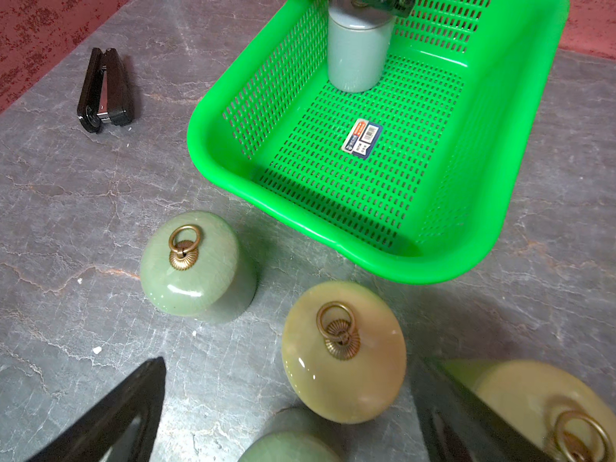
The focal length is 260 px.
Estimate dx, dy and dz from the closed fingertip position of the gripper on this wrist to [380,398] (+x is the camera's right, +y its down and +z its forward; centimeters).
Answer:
(5.0, 4.2, 6.2)

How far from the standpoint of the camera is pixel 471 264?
0.18 metres

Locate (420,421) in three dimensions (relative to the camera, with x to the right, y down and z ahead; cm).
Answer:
(3.8, 6.1, 9.5)

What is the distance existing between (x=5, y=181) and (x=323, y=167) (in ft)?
1.48

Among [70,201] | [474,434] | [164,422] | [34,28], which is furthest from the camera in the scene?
[34,28]

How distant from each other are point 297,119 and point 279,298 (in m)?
0.22

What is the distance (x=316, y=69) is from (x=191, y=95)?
192mm

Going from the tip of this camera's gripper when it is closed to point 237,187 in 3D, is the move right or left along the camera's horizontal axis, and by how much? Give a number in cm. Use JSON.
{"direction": "left", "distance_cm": 4.8}

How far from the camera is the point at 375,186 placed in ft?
1.02

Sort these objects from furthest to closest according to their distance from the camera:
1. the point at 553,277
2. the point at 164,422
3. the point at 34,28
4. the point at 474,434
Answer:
the point at 34,28
the point at 553,277
the point at 164,422
the point at 474,434

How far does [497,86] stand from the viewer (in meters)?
0.29

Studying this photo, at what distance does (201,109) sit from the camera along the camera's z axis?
23.6cm

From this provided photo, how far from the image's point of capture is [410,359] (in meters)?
0.25

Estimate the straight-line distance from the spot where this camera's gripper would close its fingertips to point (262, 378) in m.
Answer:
0.17

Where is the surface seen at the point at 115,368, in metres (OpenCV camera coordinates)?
(-0.192, 0.128, 0.242)

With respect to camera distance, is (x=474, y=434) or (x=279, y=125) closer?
(x=474, y=434)

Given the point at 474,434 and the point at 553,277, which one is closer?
the point at 474,434

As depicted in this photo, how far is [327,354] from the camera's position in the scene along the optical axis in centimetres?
16.0

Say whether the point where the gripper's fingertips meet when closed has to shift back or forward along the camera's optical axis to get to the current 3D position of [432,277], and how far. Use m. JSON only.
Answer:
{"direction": "forward", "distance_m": 0.082}

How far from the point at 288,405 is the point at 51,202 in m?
0.38

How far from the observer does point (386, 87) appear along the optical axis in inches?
14.64

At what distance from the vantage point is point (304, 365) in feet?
0.53

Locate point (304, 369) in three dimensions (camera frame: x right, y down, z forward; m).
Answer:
(-0.003, 0.079, 0.160)

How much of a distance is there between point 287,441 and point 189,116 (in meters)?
0.38

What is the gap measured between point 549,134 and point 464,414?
39.6 cm

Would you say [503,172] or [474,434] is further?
[503,172]

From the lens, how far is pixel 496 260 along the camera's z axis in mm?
282
